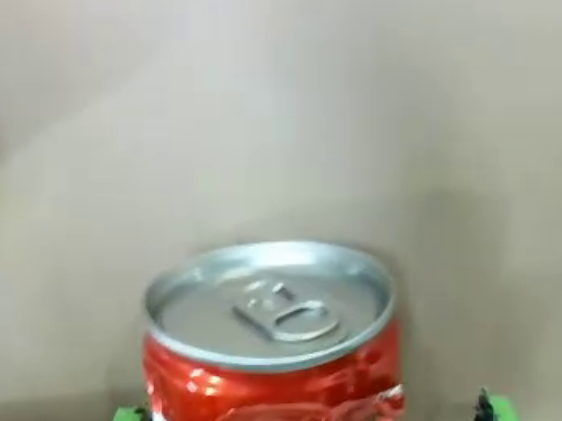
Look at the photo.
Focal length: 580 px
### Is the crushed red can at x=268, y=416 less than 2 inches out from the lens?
no

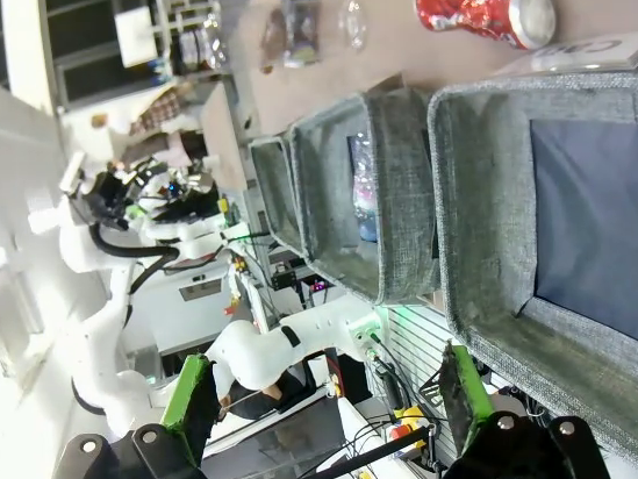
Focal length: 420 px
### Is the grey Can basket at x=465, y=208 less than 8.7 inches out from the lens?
no

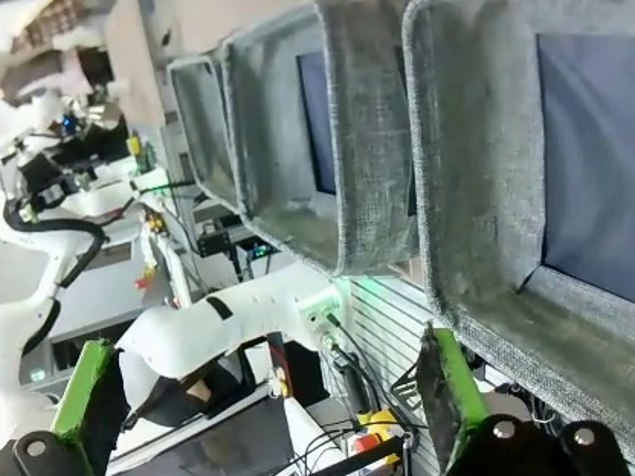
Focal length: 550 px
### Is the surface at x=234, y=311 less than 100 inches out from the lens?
yes

